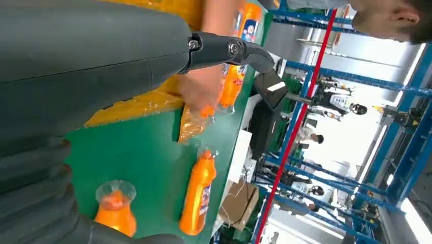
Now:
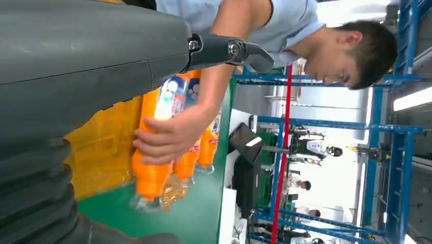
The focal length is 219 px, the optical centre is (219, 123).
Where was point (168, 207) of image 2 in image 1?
[185, 141]
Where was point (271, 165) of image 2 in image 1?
[289, 113]
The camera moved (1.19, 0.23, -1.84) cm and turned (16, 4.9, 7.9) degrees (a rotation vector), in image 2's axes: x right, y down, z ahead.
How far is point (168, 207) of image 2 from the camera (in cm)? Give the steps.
Same point in image 1: (185, 141)
Lens distortion: small
Corrected for the turn = (185, 141) rotated by (-16, -4.9, -7.9) degrees = (170, 213)
Parallax in y = 213 - 207 = 6 px, too small to triangulate
Estimated depth ≈ 50.5 cm
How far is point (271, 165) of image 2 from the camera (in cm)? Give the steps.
Same point in image 1: (289, 113)
Lens distortion: small
Corrected for the turn = (289, 113) rotated by (-16, -4.9, -7.9) degrees = (272, 166)
Parallax in x = 272 - 271 = 1 px, too small to triangulate
Estimated depth ≈ 207.5 cm
